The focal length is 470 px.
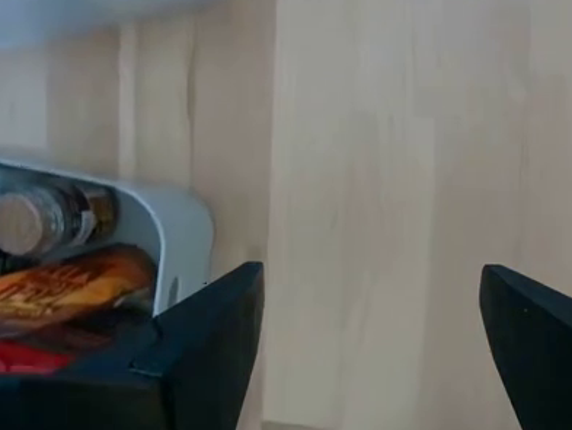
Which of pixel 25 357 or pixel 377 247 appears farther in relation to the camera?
pixel 377 247

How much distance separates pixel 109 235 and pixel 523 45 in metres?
0.258

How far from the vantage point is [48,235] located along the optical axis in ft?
0.790

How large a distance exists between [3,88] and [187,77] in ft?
0.388

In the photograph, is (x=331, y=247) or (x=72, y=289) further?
(x=331, y=247)

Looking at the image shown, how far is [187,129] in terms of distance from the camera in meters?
0.283

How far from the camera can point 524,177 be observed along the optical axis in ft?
0.812

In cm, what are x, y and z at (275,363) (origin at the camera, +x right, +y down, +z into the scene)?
(-0.5, 8.9, 28.7)

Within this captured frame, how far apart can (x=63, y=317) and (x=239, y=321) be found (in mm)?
136

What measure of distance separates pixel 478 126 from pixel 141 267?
19.9 cm

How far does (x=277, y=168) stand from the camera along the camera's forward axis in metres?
0.274

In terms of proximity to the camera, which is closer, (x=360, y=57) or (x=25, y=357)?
(x=25, y=357)

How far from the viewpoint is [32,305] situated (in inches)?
8.28

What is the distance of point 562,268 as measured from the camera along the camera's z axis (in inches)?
9.79

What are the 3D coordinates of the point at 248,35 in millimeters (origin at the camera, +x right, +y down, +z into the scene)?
(-21, -103, 270)

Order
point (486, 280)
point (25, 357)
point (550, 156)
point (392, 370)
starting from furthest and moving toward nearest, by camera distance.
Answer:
point (392, 370) > point (550, 156) > point (25, 357) > point (486, 280)

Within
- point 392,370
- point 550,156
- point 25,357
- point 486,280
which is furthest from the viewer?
point 392,370

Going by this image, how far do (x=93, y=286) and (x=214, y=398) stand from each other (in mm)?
172

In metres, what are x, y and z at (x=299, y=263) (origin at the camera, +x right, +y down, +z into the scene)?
(0.008, 0.028, 0.278)

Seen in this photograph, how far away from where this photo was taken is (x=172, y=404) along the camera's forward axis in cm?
6.2

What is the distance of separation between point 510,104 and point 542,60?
2.8 centimetres

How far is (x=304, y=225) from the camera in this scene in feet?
0.902

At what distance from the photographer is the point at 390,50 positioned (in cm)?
25.5
